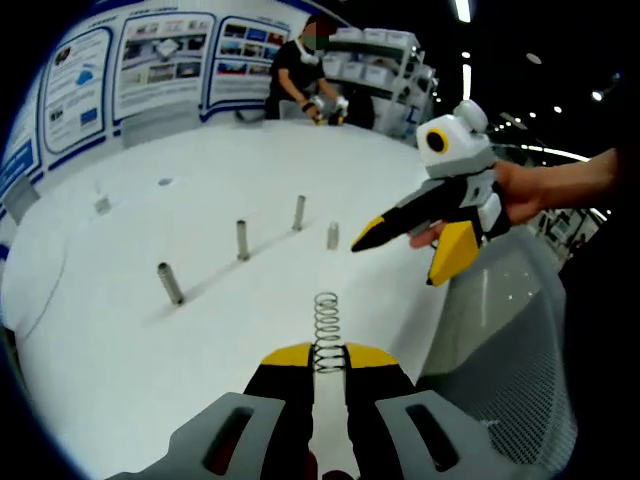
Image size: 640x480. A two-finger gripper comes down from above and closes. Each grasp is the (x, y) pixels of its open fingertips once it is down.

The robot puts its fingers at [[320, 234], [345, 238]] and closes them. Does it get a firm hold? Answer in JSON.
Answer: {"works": true}

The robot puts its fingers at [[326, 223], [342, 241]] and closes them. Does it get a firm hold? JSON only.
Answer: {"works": false, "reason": "slips"}

